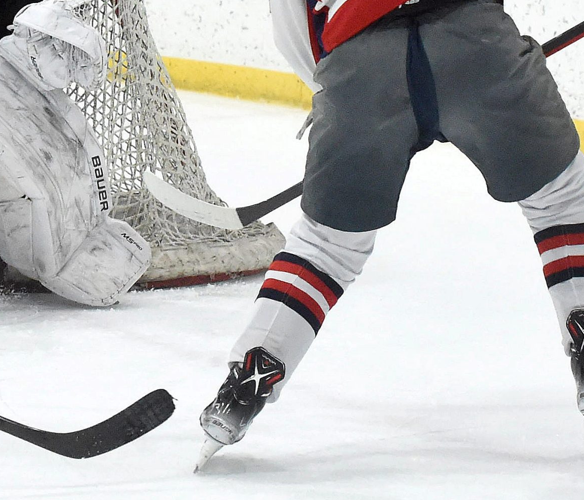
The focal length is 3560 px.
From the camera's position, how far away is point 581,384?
471 centimetres

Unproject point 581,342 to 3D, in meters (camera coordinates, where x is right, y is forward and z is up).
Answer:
(0.38, 4.67, -0.12)

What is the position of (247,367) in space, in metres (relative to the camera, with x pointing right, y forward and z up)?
(-0.06, 4.55, -0.15)

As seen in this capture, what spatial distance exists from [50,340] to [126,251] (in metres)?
0.47

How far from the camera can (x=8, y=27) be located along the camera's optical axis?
6352 mm

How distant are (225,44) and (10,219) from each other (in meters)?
5.32

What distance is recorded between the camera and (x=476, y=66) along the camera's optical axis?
4.51 metres

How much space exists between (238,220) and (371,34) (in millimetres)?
2057

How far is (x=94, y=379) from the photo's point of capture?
5.58 meters

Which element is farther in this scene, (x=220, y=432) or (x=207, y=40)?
(x=207, y=40)

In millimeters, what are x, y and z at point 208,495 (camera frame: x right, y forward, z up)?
(-105, 4494, -309)

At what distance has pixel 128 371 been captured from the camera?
5.67 m

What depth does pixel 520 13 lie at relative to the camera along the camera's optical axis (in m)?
9.91

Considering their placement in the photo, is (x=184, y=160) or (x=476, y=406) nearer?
(x=476, y=406)

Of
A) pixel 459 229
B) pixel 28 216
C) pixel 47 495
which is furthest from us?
pixel 459 229

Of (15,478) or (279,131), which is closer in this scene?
(15,478)

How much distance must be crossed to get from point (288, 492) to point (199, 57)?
7.43 metres

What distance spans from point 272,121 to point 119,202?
3629 millimetres

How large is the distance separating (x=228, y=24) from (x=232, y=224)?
5.21 m

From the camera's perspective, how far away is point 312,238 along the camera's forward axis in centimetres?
460

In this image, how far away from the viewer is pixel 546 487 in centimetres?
457

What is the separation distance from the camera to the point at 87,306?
652 centimetres

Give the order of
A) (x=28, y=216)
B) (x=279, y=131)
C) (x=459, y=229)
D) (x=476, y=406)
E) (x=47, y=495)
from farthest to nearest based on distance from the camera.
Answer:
(x=279, y=131) > (x=459, y=229) > (x=28, y=216) > (x=476, y=406) > (x=47, y=495)
